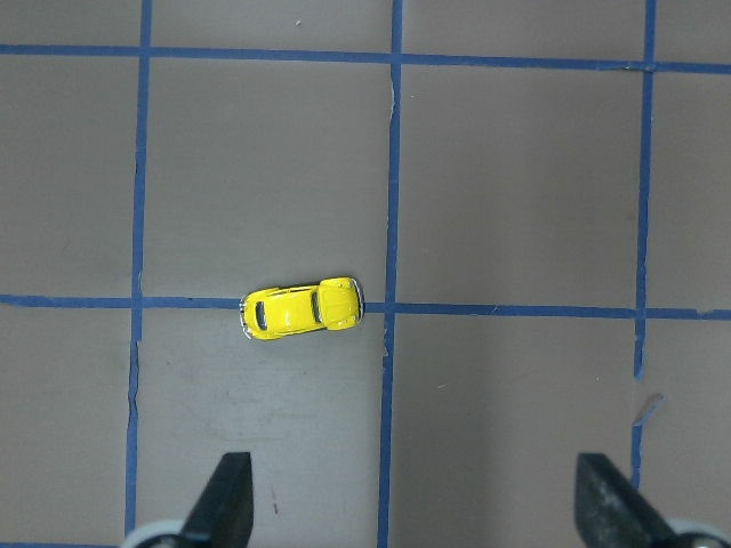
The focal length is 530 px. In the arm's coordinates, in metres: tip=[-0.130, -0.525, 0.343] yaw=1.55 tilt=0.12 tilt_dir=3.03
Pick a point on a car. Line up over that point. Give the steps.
Car: pixel (275, 313)
Going straight down, the gripper lands at: (378, 340)
Gap right in the picture ≈ -0.093 m
Gap up in the picture ≈ 0.028 m
Picture right, in the arm's axes = (cos(yaw), sin(yaw)) = (cos(1.55), sin(1.55)) = (0.021, 1.000)
Picture up, in the arm's axes = (-sin(yaw), cos(yaw)) = (-1.000, 0.021)
Move = gap right × picture right + gap up × picture up = -0.093 × (0.021, 1.000) + 0.028 × (-1.000, 0.021) = (-0.030, -0.092) m
New position = tip + move = (-0.130, -0.525) + (-0.030, -0.092) = (-0.160, -0.617) m
Distance to move = √((-0.030)² + (-0.092)²) = 0.097 m
Lined up to begin with (within 0.02 m)? 0.097 ≥ 0.02, so no
